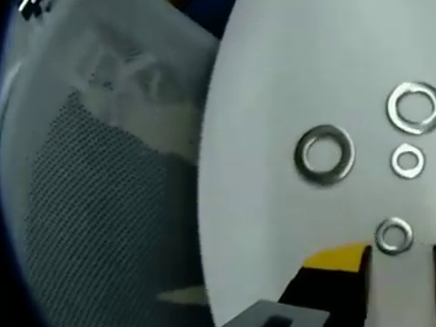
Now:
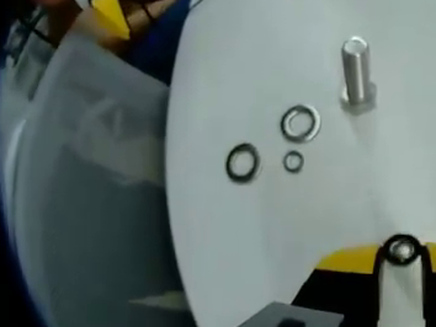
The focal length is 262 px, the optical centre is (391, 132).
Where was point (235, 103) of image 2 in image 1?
[312, 68]
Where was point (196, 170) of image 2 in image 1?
[242, 151]
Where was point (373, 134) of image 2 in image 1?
out of view
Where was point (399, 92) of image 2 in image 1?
out of view
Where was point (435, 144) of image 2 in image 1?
out of view
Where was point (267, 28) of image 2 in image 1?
out of view
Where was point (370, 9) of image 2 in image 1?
out of view
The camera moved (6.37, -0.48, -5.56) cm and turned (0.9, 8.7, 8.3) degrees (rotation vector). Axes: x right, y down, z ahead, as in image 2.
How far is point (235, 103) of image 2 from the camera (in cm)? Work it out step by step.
Same point in image 1: (312, 68)
Lens distortion: too large to triangulate
Depth ≈ 22.1 cm
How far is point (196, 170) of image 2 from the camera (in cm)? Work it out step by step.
Same point in image 1: (242, 151)
Lens distortion: too large to triangulate
Depth ≈ 18.9 cm
